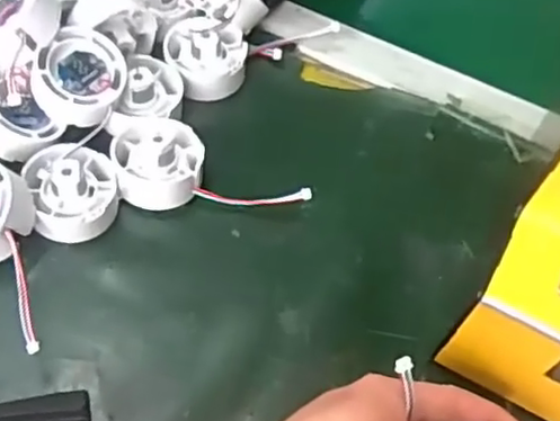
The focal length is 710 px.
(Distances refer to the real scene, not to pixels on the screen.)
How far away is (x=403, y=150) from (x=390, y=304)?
0.116 meters

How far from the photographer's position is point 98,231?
408mm

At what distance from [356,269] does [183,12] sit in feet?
0.730

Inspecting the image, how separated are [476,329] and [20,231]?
245 mm

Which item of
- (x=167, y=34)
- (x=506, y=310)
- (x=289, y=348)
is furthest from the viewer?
(x=167, y=34)

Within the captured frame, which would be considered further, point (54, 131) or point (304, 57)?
point (304, 57)

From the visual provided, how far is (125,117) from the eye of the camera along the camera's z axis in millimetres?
444

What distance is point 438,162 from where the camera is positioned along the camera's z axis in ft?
1.546

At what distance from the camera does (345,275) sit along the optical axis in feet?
1.348

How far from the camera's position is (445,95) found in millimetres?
513

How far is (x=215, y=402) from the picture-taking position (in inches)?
14.23

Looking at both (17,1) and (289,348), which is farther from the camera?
(17,1)

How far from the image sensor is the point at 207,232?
42.5cm

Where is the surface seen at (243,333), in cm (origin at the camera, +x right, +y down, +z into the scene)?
(-2.0, 6.7, 38.2)

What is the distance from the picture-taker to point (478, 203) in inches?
17.87

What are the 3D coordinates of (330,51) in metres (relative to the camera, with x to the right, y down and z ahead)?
(0.035, -0.112, 0.526)

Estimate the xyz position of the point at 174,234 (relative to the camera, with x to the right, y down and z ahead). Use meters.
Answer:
(-0.064, 0.015, 0.425)

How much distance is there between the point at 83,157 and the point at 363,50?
0.220 meters

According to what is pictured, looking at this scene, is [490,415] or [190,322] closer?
[490,415]

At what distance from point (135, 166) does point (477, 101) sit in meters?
0.243

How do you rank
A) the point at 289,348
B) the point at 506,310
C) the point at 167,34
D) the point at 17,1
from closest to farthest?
the point at 506,310 < the point at 289,348 < the point at 17,1 < the point at 167,34

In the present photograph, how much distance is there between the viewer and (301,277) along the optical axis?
40.6 cm

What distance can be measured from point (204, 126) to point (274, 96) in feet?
0.175
